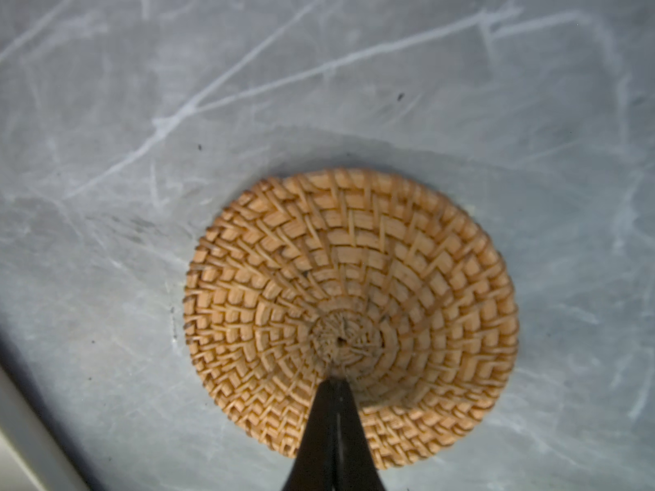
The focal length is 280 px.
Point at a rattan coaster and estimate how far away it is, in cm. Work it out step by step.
Pixel: (349, 276)
Edge pixels: (185, 293), (517, 338)
Size in pixels = √((517 - 185)² + (338 - 293)²) = 335 px
Real size ≈ 10.5 cm
Distance = focal length × real size / size in pixels = 280 × 10.5 / 335 = 8.8 cm
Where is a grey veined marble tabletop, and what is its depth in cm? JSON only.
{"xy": [77, 106], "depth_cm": 8.2}
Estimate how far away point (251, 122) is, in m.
0.078
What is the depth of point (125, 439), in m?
0.121
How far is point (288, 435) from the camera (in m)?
0.103
